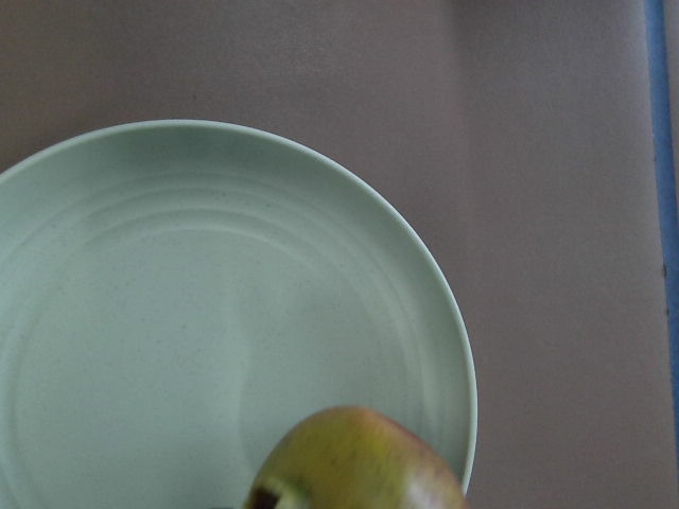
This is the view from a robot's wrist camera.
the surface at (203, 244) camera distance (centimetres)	21.1
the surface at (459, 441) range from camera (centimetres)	20.6
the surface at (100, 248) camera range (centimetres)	20.3
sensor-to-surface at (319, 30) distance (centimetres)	22.6
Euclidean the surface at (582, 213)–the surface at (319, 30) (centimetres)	15.3
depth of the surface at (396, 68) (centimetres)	22.9
